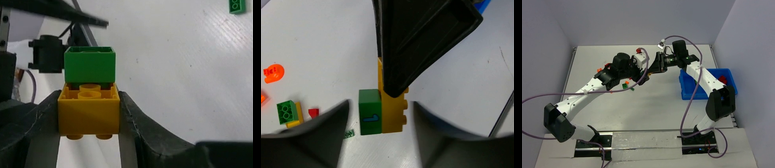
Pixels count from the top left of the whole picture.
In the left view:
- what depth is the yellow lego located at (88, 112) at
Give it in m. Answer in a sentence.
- The yellow lego located at (88, 112) sits 0.125 m from the camera.
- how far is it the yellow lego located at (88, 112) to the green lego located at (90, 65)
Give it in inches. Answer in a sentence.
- The yellow lego located at (88, 112) and the green lego located at (90, 65) sit about 1.4 in from each other.
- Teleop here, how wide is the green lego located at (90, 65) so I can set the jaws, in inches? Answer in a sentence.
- In reality, the green lego located at (90, 65) is 1.2 in wide.
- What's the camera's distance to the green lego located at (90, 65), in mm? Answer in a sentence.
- The distance between the lens and the green lego located at (90, 65) is 152 mm.
